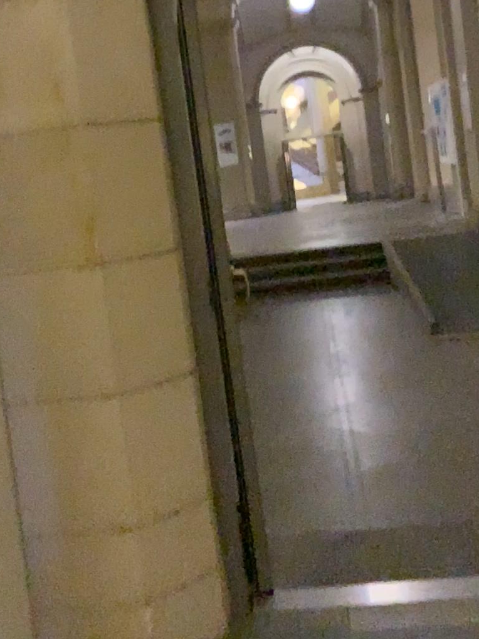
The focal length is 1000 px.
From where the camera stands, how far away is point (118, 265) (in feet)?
9.89

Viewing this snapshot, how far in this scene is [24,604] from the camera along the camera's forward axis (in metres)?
2.77

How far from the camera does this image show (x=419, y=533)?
12.9ft

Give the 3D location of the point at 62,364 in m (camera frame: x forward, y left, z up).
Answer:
(2.98, 0.52, -0.13)

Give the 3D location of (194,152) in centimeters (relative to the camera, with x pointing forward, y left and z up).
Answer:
(331, 15, 55)

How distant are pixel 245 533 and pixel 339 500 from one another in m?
0.84

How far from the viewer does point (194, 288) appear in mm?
3294

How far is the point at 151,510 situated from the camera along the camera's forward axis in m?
3.10

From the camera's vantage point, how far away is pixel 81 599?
10.1 feet

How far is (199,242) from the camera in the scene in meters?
3.34

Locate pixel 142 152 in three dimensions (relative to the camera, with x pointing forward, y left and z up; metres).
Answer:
(3.06, 0.30, 0.51)

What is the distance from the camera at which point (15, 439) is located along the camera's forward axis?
297 centimetres

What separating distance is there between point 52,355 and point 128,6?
3.55ft

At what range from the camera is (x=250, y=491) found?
4314mm
